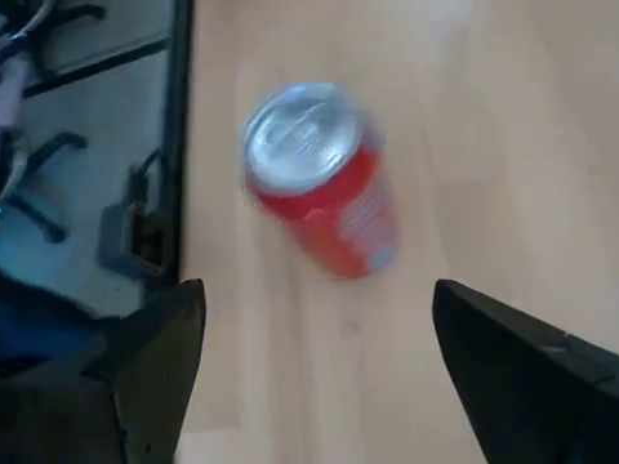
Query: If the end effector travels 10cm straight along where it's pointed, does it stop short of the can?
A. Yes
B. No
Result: B. No
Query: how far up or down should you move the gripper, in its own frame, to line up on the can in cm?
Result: Up by 1.5cm.
